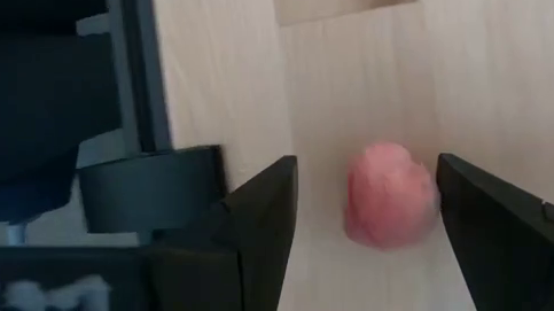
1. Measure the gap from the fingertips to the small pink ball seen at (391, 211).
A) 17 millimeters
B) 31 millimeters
A) 17 millimeters
